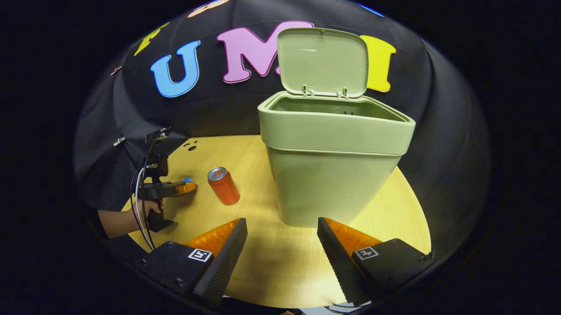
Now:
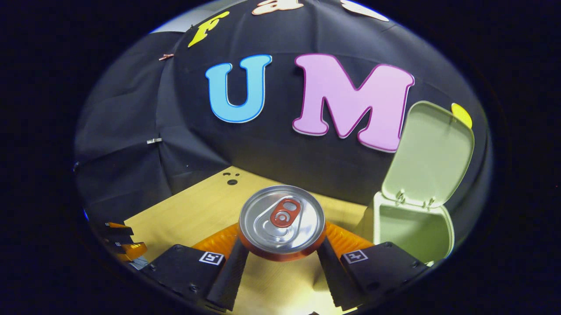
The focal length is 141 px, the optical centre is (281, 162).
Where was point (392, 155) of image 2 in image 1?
hidden
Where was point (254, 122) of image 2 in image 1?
[194, 89]
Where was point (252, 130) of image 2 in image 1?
[194, 95]
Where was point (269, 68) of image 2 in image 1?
[199, 49]
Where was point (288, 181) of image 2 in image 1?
[236, 130]
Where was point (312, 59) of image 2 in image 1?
[229, 33]
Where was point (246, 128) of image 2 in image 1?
[190, 96]
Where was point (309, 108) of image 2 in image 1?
[232, 64]
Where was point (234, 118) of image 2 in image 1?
[179, 92]
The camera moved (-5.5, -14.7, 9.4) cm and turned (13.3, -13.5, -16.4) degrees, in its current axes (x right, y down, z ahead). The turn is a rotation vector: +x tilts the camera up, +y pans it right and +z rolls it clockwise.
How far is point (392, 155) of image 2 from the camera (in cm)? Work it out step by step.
Match in image 1: hidden, so can't triangulate
Estimated depth ≈ 33.1 cm
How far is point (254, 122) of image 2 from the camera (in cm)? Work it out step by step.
Match in image 1: (194, 89)
Lens distortion: too large to triangulate
Estimated depth ≈ 50.2 cm
